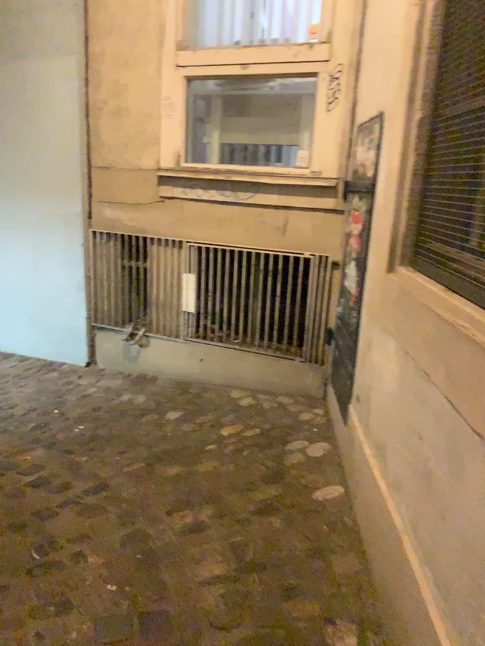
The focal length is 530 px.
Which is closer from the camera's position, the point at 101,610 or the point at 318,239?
the point at 101,610

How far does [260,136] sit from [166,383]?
153 centimetres

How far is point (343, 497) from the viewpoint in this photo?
2064 mm

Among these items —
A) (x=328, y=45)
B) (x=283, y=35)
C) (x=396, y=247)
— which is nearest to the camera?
(x=396, y=247)

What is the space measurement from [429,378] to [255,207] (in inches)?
69.2

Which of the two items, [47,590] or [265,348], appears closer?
[47,590]

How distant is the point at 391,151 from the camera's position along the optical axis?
1873 mm

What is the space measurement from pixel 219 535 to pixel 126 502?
409mm

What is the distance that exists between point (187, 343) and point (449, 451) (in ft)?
7.39

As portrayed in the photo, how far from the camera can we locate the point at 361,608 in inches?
61.3

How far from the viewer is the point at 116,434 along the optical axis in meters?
2.61

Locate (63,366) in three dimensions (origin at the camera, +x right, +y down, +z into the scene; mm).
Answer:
(-1210, 340, 3627)

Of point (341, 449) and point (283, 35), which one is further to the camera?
point (283, 35)

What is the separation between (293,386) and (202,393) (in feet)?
1.70

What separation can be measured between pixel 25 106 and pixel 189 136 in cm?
118

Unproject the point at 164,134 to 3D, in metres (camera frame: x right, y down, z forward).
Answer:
(-0.43, -1.01, 2.95)

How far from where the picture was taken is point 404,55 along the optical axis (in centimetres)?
169

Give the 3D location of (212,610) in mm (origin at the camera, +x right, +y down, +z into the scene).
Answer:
(-85, 856, 1550)

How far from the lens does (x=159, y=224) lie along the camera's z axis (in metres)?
3.12

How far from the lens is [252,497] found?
209 centimetres

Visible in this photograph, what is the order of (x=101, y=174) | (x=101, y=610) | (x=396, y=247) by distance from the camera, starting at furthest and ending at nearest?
(x=101, y=174), (x=396, y=247), (x=101, y=610)

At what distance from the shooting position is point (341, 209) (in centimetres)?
264

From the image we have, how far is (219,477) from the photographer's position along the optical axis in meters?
2.23
